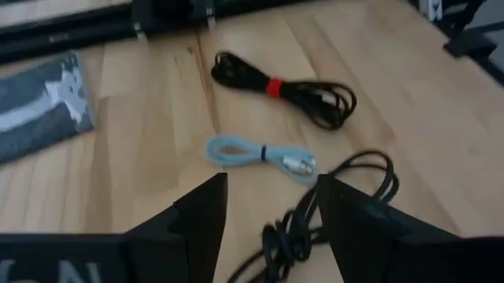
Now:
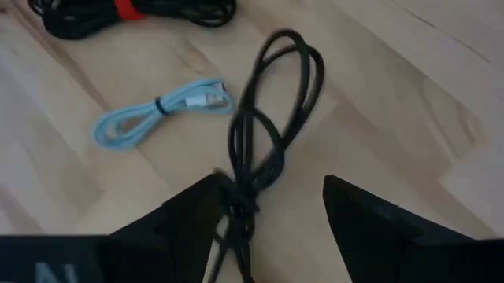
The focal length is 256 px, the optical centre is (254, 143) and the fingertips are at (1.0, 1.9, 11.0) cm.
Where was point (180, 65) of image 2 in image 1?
[285, 138]
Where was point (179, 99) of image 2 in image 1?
[279, 155]
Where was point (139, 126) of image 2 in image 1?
[237, 156]
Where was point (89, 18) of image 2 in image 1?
[243, 80]
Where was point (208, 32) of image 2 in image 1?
[315, 128]
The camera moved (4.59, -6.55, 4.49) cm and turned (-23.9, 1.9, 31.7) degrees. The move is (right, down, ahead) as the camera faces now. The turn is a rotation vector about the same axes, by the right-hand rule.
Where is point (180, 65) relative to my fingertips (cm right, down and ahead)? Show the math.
Match in image 1: (285, 138)
Lens distortion: small
With the camera's turn undone = (285, 138) rotated by (23.9, -1.9, -31.7) degrees = (240, 14)
Disparity in x = 240 - 180 = 60 px
Pixels from centre = 240 - 254 = -14 px
Depth = (focal length * move right - pixels from centre * move ahead) / disparity = (256 * 4.59 - (-14) * 4.49) / 60 = (1175.04 - (-62.86)) / 60 = 1237.9 / 60 = 20.6 cm
Right of the camera = (x - centre x) * depth / focal length = (180 - 254) * 20.6 / 256 = -6.0 cm
Down from the camera = (y - centre y) * depth / focal length = (65 - 143) * 20.6 / 256 = -6.3 cm
From the fingertips = (right, down, depth) - fingertips = (-6.0, -6.3, 20.6) - (1.0, 1.9, 11.0) = (-7.0, -8.2, 9.6) cm
Would the fingertips close on that exact spot? no
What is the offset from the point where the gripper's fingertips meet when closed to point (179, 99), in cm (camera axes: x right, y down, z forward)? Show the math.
Match in image 1: (279, 155)
Lens distortion: small
With the camera's turn undone = (279, 155) rotated by (23.9, -1.9, -31.7) degrees = (244, 35)
Disparity in x = 244 - 179 = 65 px
Pixels from centre = 244 - 254 = -10 px
Depth = (focal length * move right - pixels from centre * move ahead) / disparity = (256 * 4.59 - (-10) * 4.49) / 65 = (1175.04 - (-44.9)) / 65 = 1219.94 / 65 = 18.8 cm
Right of the camera = (x - centre x) * depth / focal length = (179 - 254) * 18.8 / 256 = -5.5 cm
Down from the camera = (y - centre y) * depth / focal length = (99 - 143) * 18.8 / 256 = -3.2 cm
From the fingertips = (right, down, depth) - fingertips = (-5.5, -3.2, 18.8) - (1.0, 1.9, 11.0) = (-6.5, -5.1, 7.8) cm
Would the fingertips close on that exact spot? no
